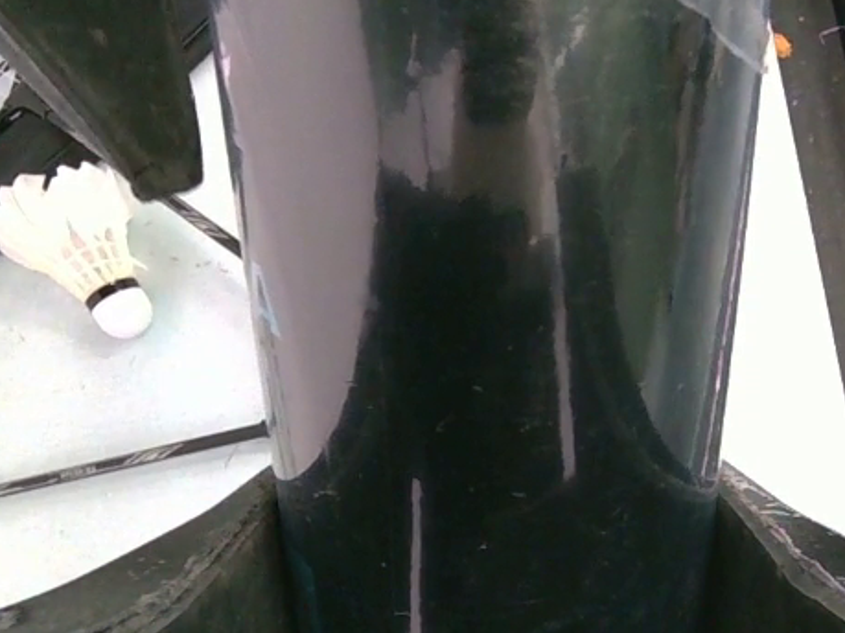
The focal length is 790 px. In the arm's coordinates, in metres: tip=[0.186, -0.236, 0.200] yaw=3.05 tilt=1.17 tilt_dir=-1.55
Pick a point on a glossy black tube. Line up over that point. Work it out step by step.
Glossy black tube: at (490, 105)
Going straight down, the gripper lands at: (505, 465)
Gap right in the picture ≈ 0.021 m
Gap up in the picture ≈ 0.018 m
Picture right, in the arm's axes = (cos(yaw), sin(yaw)) = (cos(3.05), sin(3.05)) = (-0.996, 0.091)
Picture up, in the arm's axes = (-sin(yaw), cos(yaw)) = (-0.091, -0.996)
Move = gap right × picture right + gap up × picture up = 0.021 × (-0.996, 0.091) + 0.018 × (-0.091, -0.996) = (-0.023, -0.016) m
New position = tip + move = (0.186, -0.236) + (-0.023, -0.016) = (0.163, -0.252) m
Length of the move = √((-0.023)² + (-0.016)²) = 0.028 m
Lined up already (within 0.02 m)? 0.028 ≥ 0.02, so no
